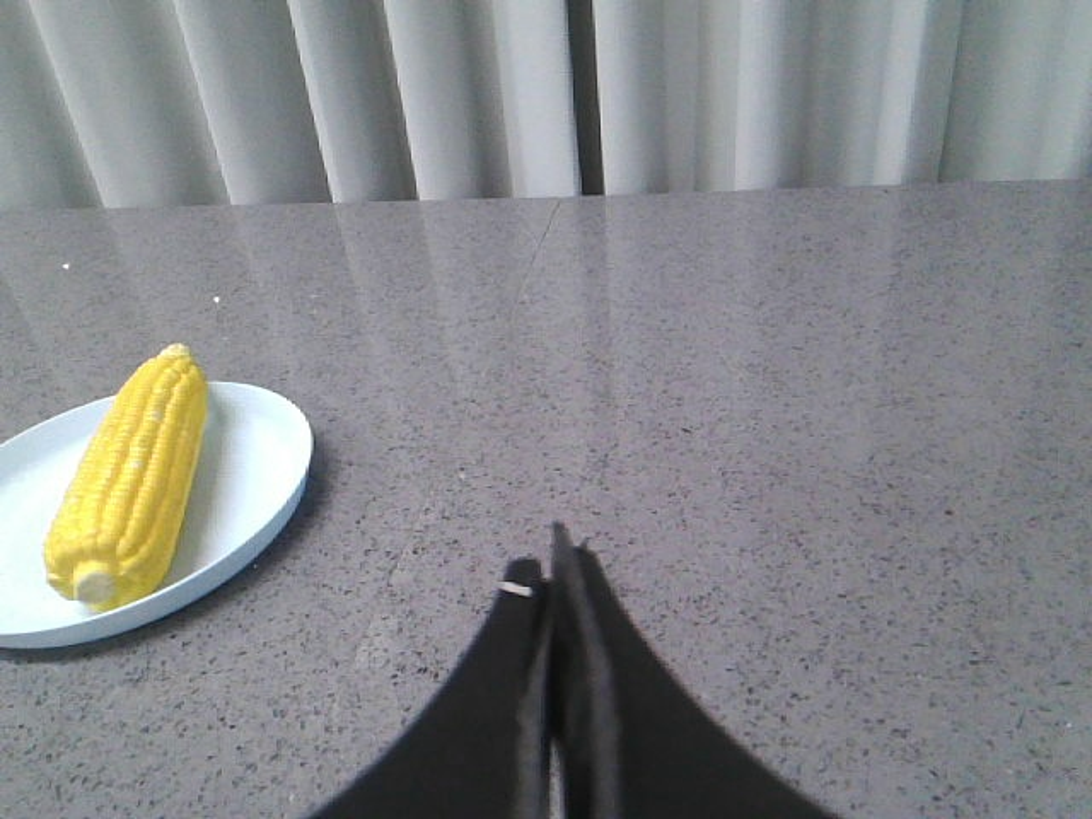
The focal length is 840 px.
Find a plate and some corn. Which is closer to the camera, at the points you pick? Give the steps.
Plate: at (256, 451), depth ~ 44.6 cm
Corn: at (111, 541), depth ~ 34.2 cm
Comparison: 34.2 < 44.6
Closer: corn
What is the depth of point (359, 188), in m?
0.799
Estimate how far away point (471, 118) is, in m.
0.763
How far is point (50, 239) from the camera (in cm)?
78.3
